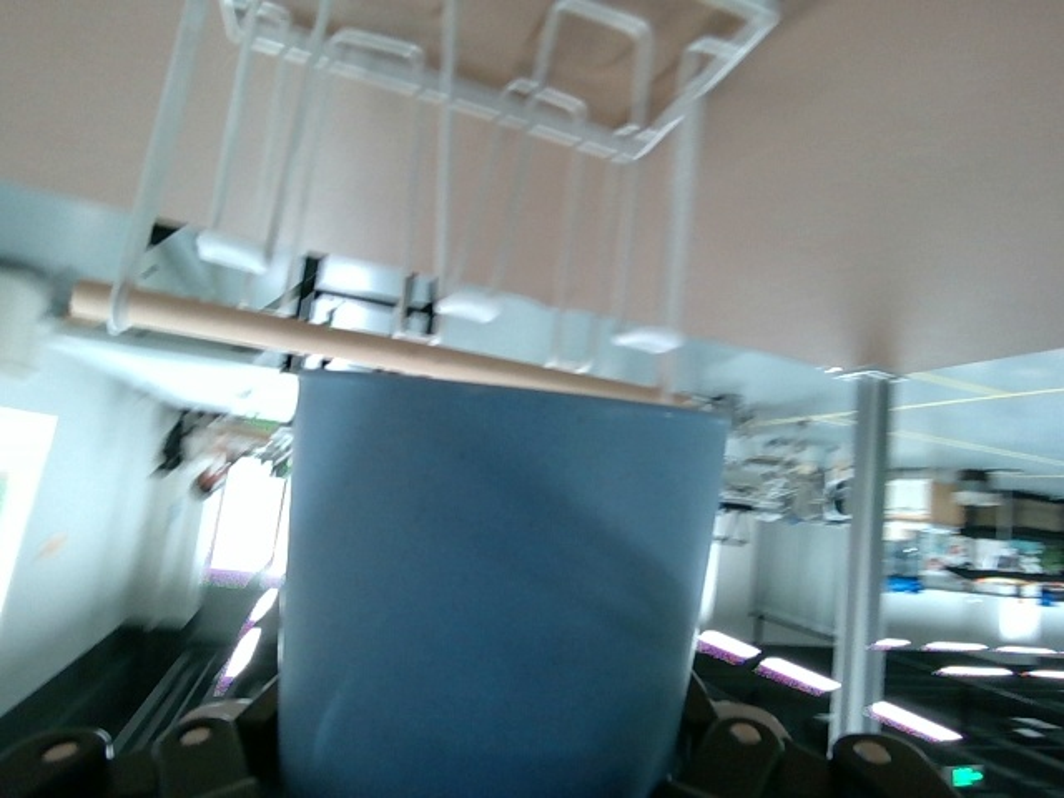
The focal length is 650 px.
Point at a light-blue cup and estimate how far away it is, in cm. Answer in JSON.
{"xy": [501, 549], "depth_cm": 8.7}
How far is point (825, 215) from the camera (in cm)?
44.5
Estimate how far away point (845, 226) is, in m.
0.459
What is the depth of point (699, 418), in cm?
9.8
